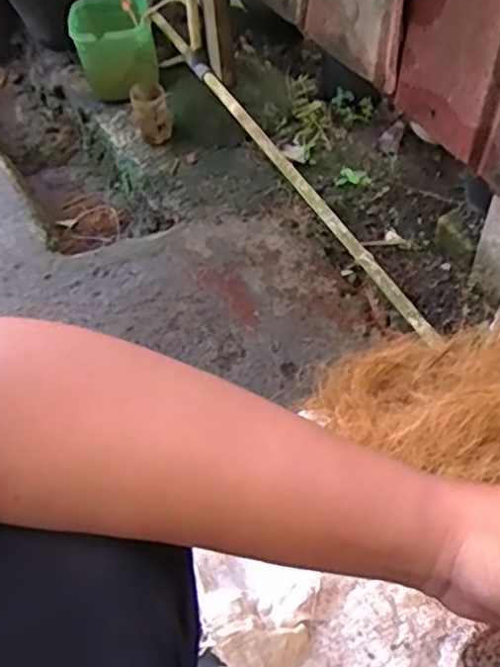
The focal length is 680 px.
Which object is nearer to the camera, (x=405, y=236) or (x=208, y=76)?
(x=405, y=236)

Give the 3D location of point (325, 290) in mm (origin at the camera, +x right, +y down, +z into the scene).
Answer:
(119, -67, 1050)

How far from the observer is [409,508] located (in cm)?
29.1

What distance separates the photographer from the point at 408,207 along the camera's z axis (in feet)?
3.766

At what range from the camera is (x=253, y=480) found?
291mm

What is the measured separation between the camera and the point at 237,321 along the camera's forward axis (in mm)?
1018

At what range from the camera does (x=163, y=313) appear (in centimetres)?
104.8

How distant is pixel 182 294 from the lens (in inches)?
41.99

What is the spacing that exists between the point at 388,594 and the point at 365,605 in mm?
31

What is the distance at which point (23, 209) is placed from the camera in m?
1.202

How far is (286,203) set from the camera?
3.845 feet

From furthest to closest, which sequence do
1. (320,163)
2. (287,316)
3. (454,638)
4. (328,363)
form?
1. (320,163)
2. (287,316)
3. (328,363)
4. (454,638)

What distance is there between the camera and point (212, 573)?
0.775 meters

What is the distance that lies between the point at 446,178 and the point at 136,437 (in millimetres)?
1019

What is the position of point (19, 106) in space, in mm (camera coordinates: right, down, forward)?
(-498, -495, 1546)

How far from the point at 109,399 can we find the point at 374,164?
100.2 cm

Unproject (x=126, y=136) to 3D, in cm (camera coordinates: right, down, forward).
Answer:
(-22.9, -37.2, 131.9)

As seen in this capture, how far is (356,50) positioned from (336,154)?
26.9 cm

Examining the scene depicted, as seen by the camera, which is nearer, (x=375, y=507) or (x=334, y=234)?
(x=375, y=507)

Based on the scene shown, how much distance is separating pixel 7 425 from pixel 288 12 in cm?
92.8

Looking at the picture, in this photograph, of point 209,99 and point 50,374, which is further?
point 209,99

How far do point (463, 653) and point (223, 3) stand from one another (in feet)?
3.366

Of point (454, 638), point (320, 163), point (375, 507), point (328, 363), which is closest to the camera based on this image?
point (375, 507)
